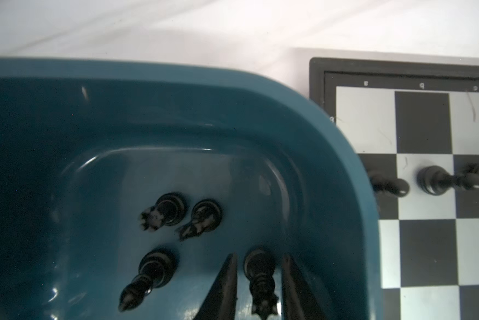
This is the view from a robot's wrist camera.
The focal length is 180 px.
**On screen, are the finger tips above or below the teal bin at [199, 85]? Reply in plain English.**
In the picture, the finger tips are below the teal bin at [199, 85].

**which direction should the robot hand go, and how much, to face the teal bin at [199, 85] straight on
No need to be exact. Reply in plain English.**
Relative to where the gripper currently aims, the teal bin at [199, 85] lies 2 cm left and 8 cm up.

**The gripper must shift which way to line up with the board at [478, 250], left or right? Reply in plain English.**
In this image, the board at [478, 250] sits on the gripper's right.

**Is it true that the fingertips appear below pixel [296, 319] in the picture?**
No.

